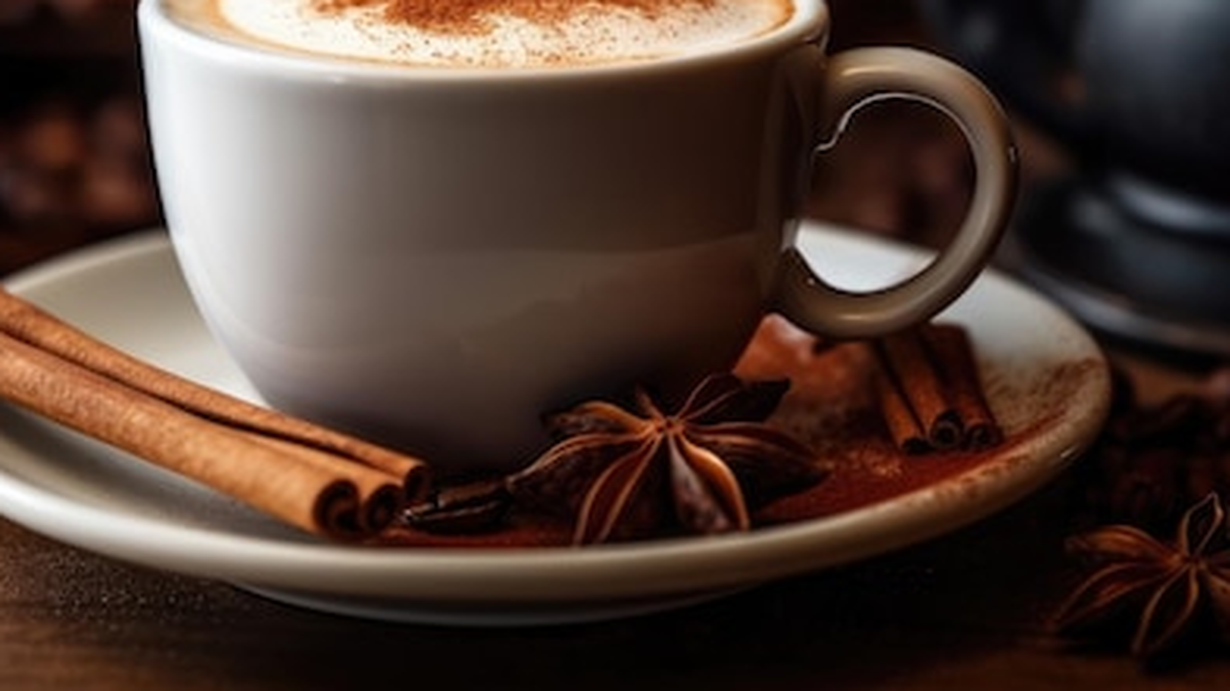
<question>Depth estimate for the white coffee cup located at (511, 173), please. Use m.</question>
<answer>0.494</answer>
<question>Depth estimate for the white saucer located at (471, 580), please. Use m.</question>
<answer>0.464</answer>
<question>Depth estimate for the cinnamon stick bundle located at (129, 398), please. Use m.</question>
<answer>0.514</answer>
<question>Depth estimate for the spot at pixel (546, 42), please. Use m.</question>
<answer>0.505</answer>
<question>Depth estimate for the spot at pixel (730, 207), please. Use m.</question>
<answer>0.510</answer>
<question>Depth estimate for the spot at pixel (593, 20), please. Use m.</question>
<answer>0.511</answer>
